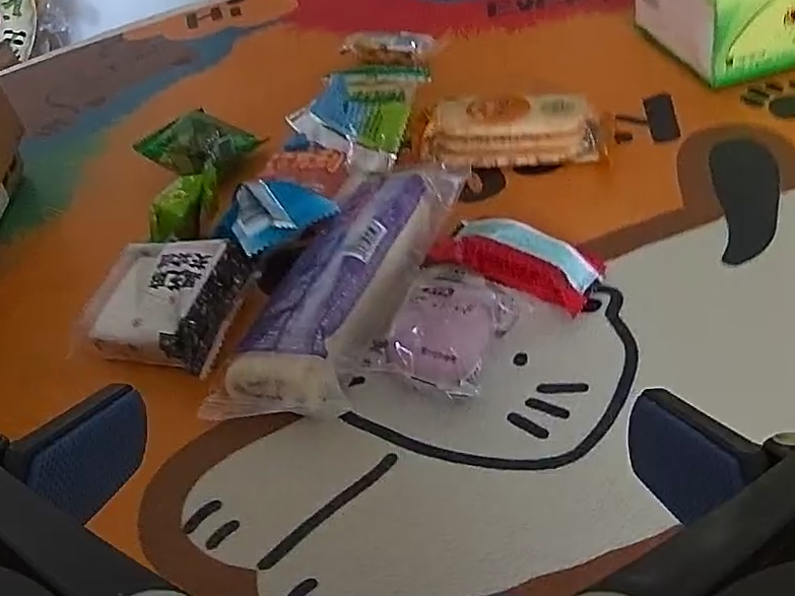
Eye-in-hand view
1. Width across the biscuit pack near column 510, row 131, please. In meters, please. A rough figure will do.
0.04 m
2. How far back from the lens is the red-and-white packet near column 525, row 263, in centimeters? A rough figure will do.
29 cm
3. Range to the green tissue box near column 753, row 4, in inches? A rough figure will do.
14 in
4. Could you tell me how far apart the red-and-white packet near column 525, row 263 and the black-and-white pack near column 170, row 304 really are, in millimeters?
139 mm
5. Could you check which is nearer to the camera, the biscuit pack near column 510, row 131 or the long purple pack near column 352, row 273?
The long purple pack
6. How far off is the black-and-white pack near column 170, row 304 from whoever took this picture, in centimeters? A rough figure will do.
29 cm
